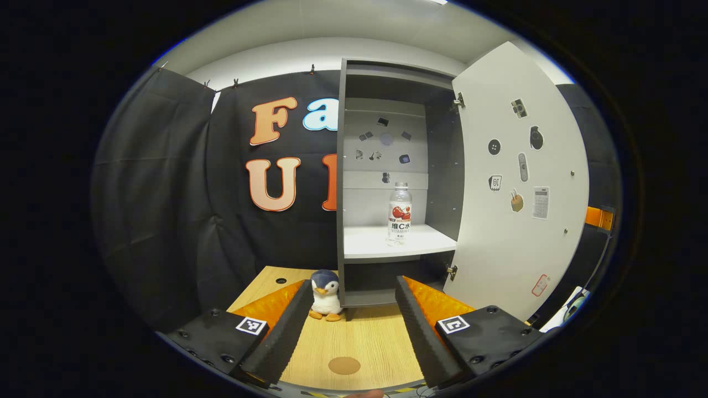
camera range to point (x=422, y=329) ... 7 cm
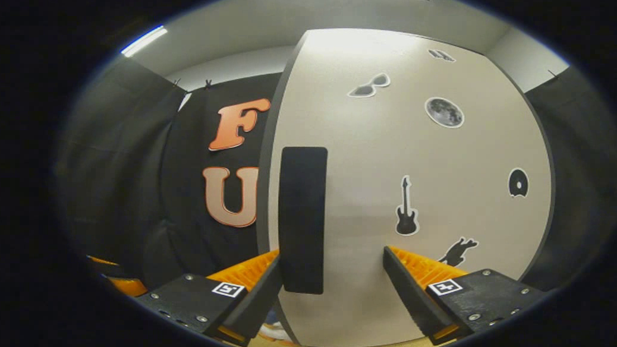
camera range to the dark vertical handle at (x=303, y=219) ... 12 cm
